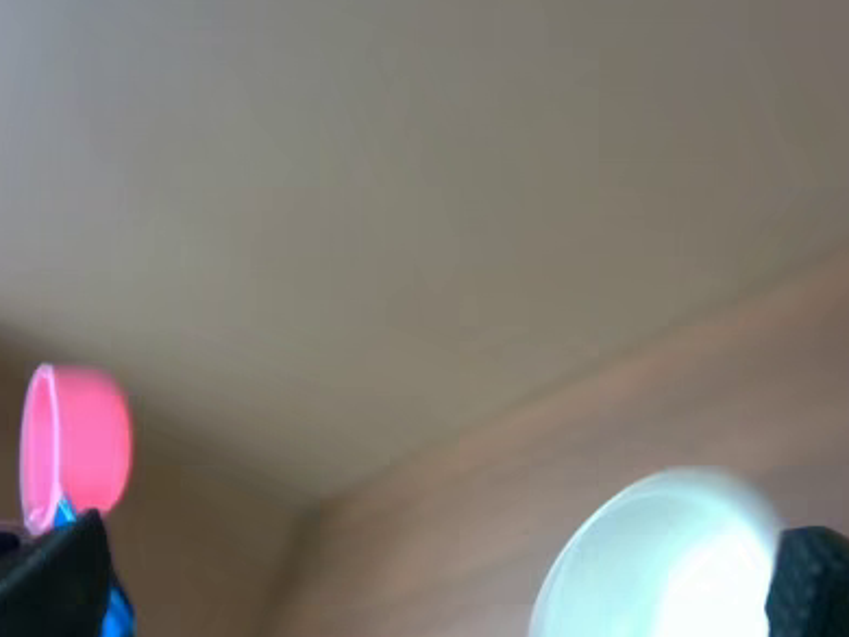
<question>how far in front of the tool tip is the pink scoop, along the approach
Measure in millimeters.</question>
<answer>Around 175 mm to go.</answer>
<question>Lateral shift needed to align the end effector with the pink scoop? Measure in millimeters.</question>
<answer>My estimate is 161 mm left.</answer>
